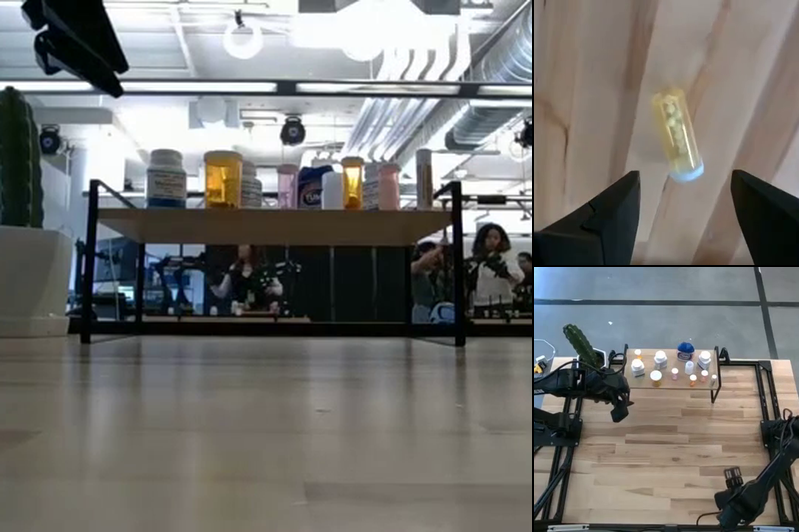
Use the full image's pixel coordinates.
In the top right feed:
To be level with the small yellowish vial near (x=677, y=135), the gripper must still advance 3 in.
